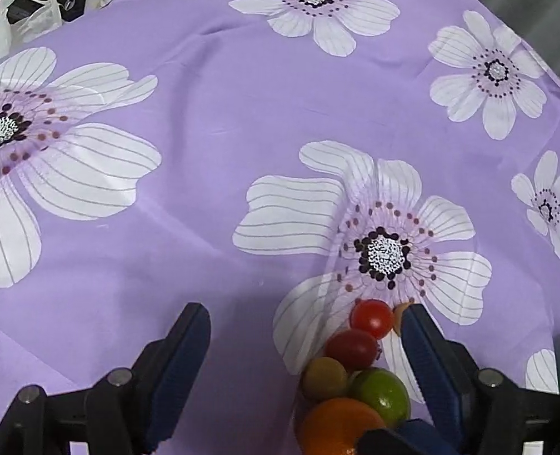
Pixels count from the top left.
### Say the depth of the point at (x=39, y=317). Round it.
about 0.14 metres

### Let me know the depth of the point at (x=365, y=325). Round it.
about 0.20 metres

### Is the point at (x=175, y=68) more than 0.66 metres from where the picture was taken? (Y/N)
N

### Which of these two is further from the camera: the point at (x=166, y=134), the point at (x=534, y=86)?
the point at (x=534, y=86)

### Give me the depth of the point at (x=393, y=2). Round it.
about 0.44 metres

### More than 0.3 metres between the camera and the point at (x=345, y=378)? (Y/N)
N

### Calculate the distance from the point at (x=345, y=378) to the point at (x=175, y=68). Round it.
about 0.28 metres

